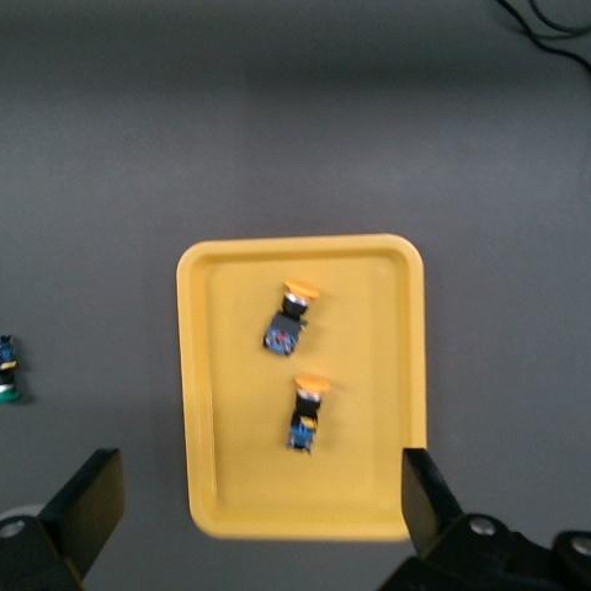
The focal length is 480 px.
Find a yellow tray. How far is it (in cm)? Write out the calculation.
Pixel: (254, 486)
Opposite edges: (299, 238), (305, 538)
Apparent size = √((305 - 299)² + (538 - 238)²) = 300 px
True size ≈ 33.9 cm
Depth = focal length × true size / apparent size = 480 × 33.9 / 300 = 54.2 cm
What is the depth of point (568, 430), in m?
0.524
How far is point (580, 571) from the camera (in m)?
0.088
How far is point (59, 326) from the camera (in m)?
0.577
